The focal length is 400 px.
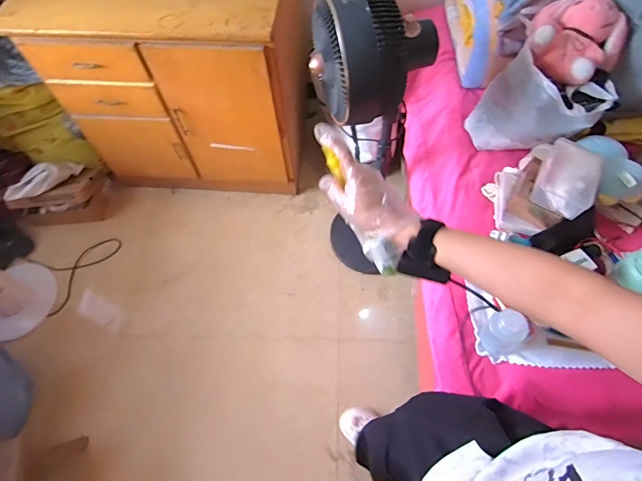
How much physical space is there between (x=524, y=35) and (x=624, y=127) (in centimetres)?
40.6

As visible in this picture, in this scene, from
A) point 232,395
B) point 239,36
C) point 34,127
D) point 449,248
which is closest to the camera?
point 449,248

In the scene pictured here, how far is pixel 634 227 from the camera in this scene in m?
1.043

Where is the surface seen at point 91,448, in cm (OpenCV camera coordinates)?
(-73.8, 66.6, 130.0)

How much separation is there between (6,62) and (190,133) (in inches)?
28.57

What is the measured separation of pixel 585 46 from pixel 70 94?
5.075ft

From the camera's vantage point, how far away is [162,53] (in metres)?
1.129

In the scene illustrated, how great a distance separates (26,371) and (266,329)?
856 millimetres

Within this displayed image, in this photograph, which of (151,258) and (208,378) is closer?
(208,378)

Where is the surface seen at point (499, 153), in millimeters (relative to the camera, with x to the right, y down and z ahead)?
(527, -258, 1175)

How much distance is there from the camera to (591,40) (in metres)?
1.006

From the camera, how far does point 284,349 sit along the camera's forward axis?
1434mm

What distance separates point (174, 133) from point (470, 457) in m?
1.358

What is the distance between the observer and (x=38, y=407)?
1.353m

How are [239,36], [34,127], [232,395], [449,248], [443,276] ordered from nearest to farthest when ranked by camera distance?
[449,248] → [443,276] → [239,36] → [232,395] → [34,127]

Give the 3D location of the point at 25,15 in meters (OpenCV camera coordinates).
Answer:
(-0.823, -0.627, 1.068)

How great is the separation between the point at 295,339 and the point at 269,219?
0.526m

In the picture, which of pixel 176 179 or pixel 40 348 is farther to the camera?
pixel 176 179

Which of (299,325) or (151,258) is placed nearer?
(299,325)

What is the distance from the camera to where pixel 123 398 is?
1.406m

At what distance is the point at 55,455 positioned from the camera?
4.055 ft

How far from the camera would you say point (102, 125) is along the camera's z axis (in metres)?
1.431

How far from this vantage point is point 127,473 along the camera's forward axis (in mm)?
1269
